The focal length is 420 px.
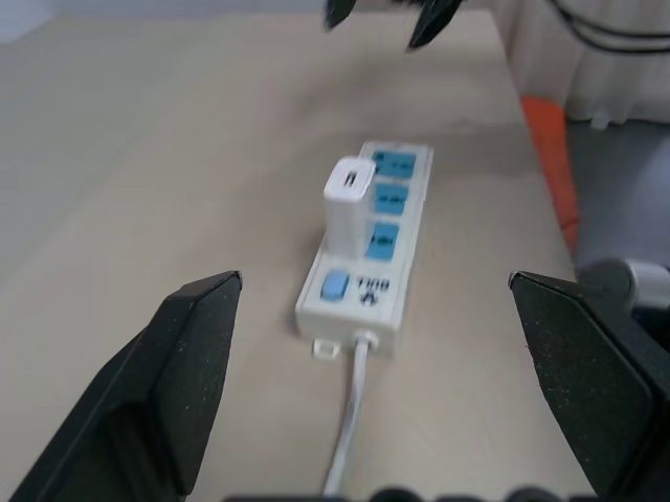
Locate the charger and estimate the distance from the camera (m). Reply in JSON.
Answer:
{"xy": [350, 199], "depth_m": 0.184}

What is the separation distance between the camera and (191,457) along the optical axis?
70 millimetres

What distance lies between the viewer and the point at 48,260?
0.268 meters

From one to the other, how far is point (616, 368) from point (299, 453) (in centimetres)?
15.1

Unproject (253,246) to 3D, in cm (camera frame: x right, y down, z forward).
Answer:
(-5.2, -0.4, 26.6)

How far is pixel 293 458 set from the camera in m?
0.183

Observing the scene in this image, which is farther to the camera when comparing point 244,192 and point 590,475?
point 244,192

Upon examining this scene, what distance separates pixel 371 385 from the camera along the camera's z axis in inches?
8.00

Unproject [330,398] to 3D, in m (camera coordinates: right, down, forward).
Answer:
(-0.002, 0.071, 0.199)

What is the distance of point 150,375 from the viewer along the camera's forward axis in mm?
60

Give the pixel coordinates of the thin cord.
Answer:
[350,424]

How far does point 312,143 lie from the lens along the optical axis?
0.336 meters

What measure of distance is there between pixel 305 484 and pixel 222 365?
113mm

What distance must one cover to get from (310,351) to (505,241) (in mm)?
140

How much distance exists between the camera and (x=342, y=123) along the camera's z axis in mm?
356

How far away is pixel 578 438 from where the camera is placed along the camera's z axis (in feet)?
0.248

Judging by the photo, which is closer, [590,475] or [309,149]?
[590,475]

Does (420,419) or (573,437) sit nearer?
(573,437)
